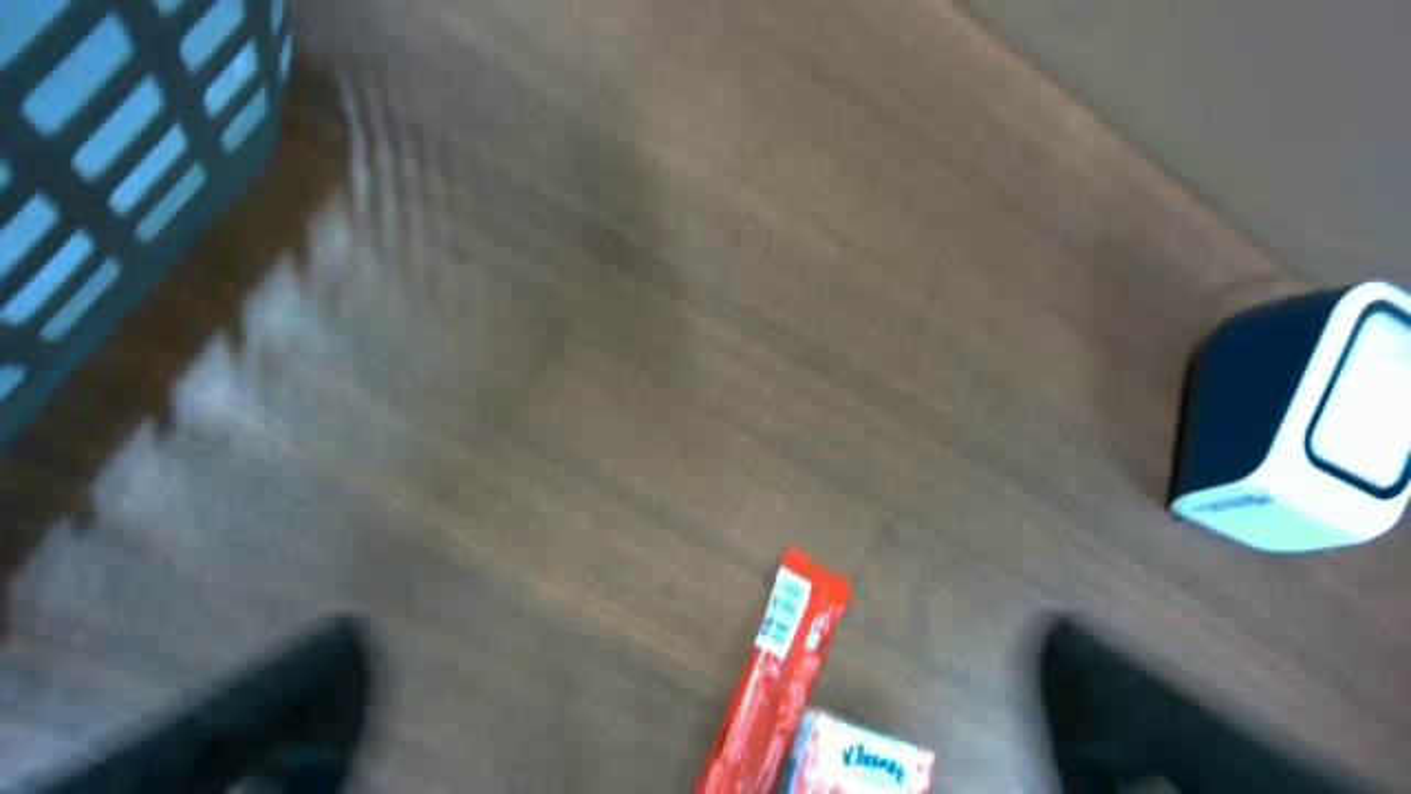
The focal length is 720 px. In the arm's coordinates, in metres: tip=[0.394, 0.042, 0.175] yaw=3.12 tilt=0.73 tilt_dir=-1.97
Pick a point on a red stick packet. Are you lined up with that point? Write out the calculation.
Red stick packet: at (810, 594)
Spot straight below the gripper: (546, 586)
Error right in the picture ≈ 0.111 m
Error up in the picture ≈ -0.005 m
Picture right, in the arm's axes = (cos(yaw), sin(yaw)) = (cos(3.12), sin(3.12)) = (-1.000, 0.022)
Picture up, in the arm's axes = (-sin(yaw), cos(yaw)) = (-0.022, -1.000)
Move = error right × picture right + error up × picture up = 0.111 × (-1.000, 0.022) + (-0.005) × (-0.022, -1.000) = (-0.111, 0.007) m
New position = tip + move = (0.394, 0.042) + (-0.111, 0.007) = (0.283, 0.049) m
Length of the move = √((-0.111)² + 0.007²) = 0.111 m
Lined up (within 0.02 m)? 0.111 ≥ 0.02, so no
